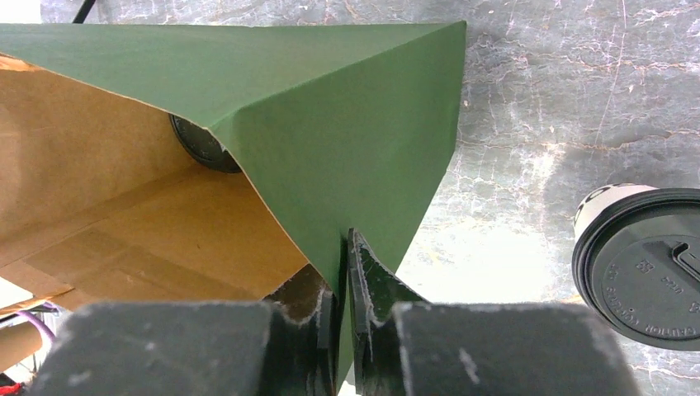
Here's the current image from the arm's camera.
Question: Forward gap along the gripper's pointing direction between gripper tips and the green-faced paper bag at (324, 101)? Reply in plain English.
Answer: The forward distance from the fingertips along the gripper's axis to the green-faced paper bag is 0.7 cm.

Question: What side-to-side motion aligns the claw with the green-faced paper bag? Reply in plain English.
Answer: Compared with the fingertips, the green-faced paper bag sits off to the side by 0.5 cm left.

